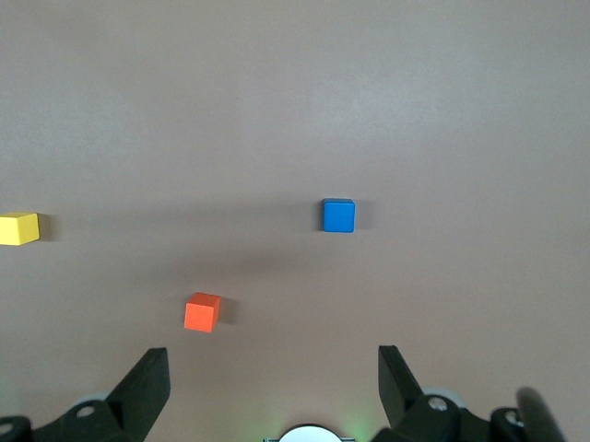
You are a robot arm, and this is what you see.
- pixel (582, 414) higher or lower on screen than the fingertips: lower
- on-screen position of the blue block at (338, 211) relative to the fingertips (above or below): above
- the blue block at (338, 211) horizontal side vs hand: right
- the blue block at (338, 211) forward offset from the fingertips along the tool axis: 42.1 centimeters
